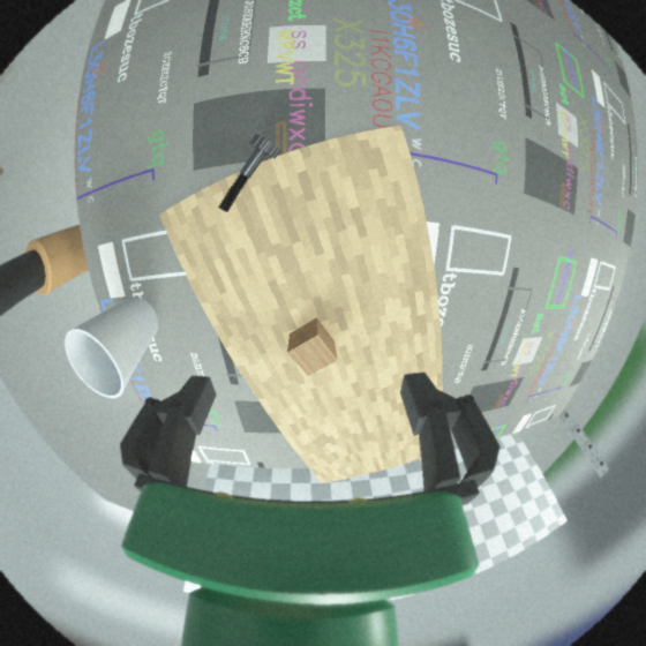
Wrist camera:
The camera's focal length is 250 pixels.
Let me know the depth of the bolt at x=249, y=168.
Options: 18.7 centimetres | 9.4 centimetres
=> 18.7 centimetres
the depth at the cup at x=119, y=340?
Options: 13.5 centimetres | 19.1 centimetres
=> 19.1 centimetres
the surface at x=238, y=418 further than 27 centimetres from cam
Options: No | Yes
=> Yes
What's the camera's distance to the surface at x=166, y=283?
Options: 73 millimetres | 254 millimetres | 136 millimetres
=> 254 millimetres
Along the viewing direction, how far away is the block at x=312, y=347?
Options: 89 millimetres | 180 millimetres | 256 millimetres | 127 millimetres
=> 256 millimetres
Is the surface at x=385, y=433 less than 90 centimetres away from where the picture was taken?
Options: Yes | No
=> Yes
